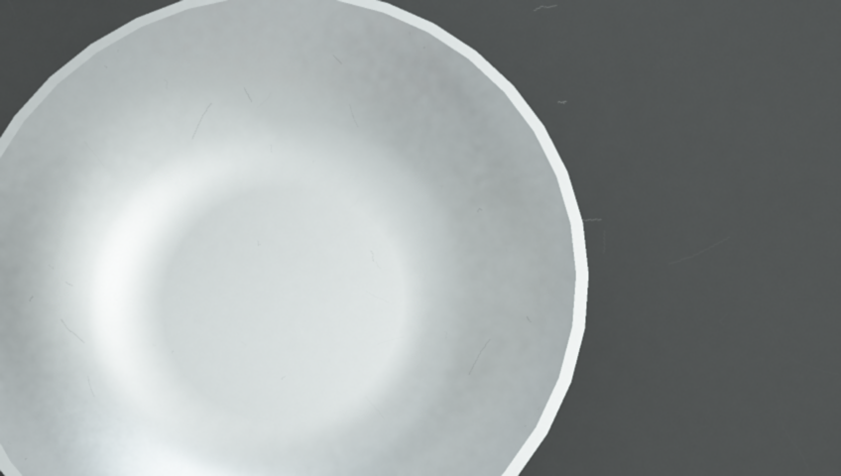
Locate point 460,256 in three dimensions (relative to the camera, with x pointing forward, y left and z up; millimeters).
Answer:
(338, -11, -5)

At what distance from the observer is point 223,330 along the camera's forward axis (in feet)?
1.101

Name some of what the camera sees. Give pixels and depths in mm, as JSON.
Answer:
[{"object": "bowl", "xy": [283, 253], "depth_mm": 342}]

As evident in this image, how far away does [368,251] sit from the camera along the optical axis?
343mm

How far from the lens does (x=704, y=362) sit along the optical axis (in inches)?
13.25

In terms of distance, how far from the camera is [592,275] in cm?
34.4

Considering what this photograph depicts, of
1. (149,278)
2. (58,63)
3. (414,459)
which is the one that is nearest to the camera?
(414,459)

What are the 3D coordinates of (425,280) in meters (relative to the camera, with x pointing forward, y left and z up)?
(0.340, -0.002, -0.012)

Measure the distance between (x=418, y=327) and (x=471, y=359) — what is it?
1.9 centimetres

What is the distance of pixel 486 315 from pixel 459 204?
33 mm

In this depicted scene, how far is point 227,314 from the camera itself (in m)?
0.337

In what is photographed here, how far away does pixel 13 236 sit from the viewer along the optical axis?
1.059ft

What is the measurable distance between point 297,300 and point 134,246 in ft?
0.161

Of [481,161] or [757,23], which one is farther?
[757,23]

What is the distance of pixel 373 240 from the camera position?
1.127ft

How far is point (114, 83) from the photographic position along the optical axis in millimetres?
335

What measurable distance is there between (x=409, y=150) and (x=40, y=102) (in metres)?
0.101

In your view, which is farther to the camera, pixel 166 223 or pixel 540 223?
pixel 166 223
